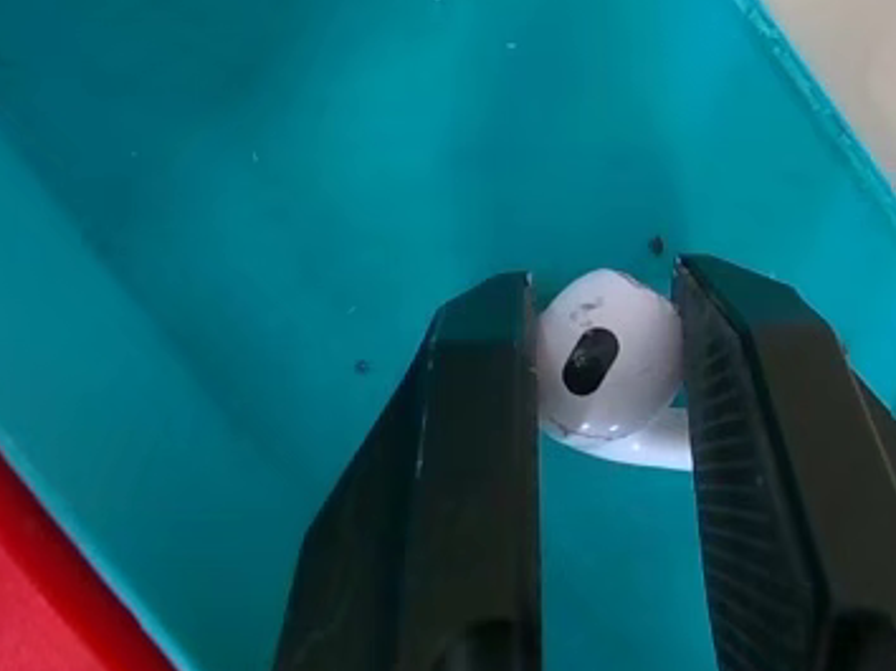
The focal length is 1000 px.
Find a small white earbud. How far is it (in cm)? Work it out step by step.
Location: (608, 332)
Endpoints: (605, 272), (616, 459)
Size in the image = √((616 − 605)² + (459 − 272)²) = 187 px
Physical size ≈ 1.9 cm
Depth = focal length × physical size ÷ size in the image = 1000 × 1.9 ÷ 187 = 10.2 cm
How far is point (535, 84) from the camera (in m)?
0.119
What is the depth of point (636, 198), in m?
0.121
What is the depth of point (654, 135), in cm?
12.1
